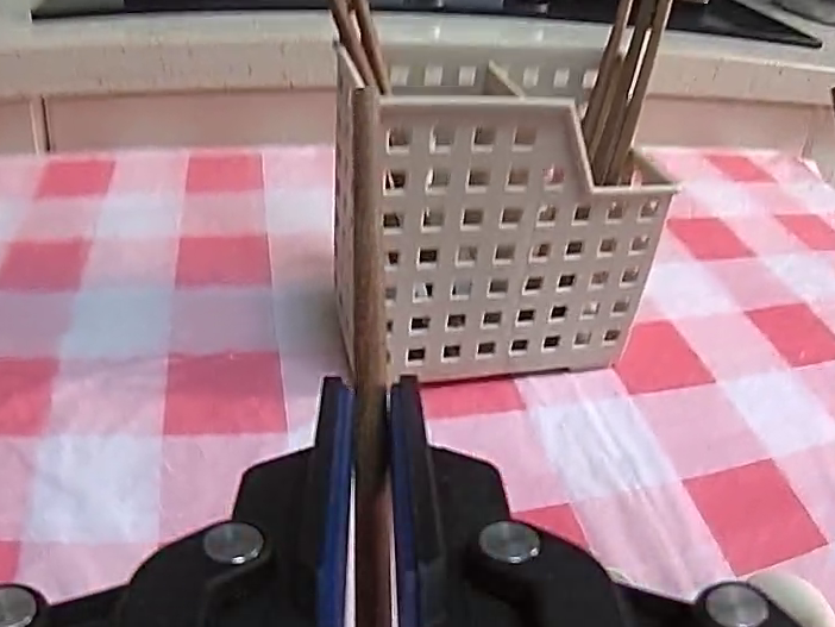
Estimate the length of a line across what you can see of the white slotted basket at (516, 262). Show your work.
Physical span: about 15.4 cm
Opposite edges: (524, 57), (528, 371)
Span in the image = sqrt((528 - 524)^2 + (371 - 57)^2) = 314 px
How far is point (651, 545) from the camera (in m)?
0.266
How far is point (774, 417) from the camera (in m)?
0.332
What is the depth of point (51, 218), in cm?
46.4
